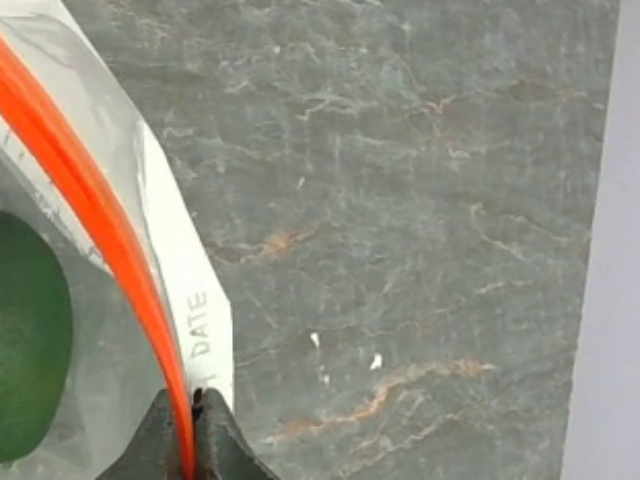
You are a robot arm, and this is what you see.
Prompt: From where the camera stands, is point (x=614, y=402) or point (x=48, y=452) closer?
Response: point (x=48, y=452)

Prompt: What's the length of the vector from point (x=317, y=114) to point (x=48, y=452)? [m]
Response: 0.234 m

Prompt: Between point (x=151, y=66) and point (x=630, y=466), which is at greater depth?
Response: point (x=630, y=466)

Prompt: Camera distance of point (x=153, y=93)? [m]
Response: 0.393 m

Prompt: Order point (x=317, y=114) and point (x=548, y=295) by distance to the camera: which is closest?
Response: point (x=317, y=114)

